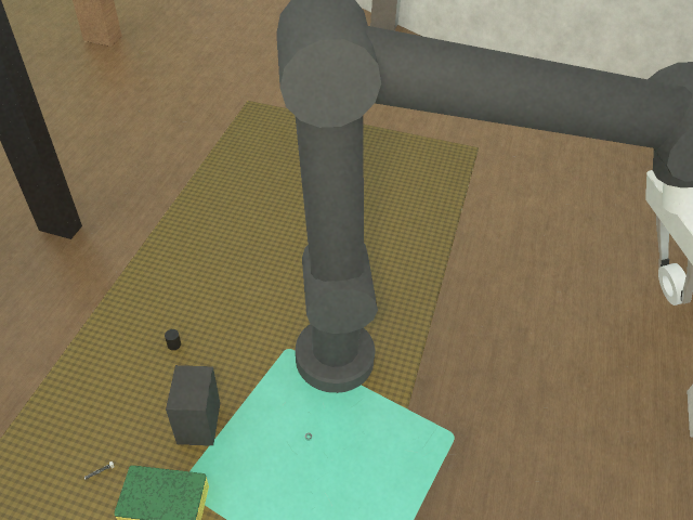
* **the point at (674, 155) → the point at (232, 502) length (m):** 0.7
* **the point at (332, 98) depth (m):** 0.6
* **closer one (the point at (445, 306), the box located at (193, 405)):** box located at (193, 405)
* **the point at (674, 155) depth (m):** 0.7
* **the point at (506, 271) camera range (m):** 2.3
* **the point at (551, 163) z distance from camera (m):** 2.8
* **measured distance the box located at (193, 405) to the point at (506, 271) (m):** 1.7
